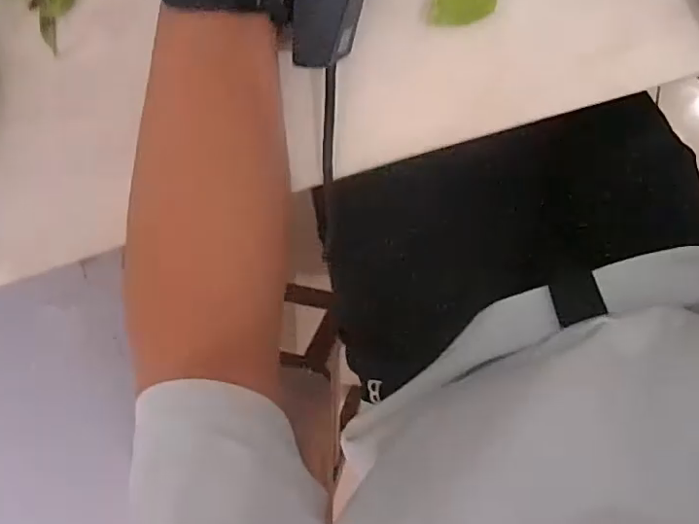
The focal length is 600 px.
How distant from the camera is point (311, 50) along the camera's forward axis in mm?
246

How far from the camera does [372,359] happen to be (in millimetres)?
429

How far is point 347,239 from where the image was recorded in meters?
0.425

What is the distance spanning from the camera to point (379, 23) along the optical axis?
262mm

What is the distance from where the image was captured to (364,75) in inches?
10.87

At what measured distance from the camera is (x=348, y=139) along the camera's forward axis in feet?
0.970
